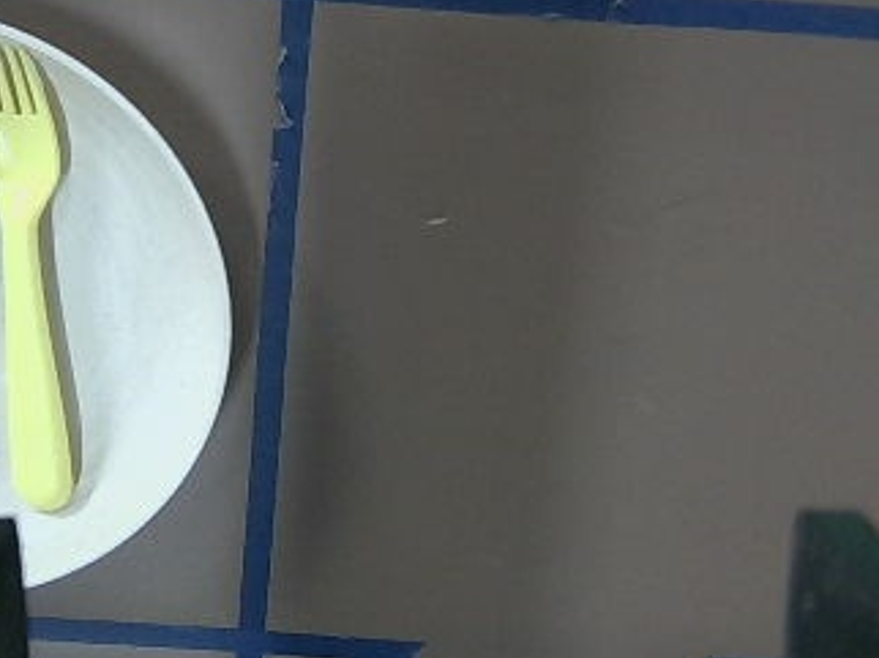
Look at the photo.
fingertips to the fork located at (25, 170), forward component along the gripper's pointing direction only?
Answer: About 24.8 centimeters
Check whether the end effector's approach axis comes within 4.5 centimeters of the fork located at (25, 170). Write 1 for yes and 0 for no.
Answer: 0
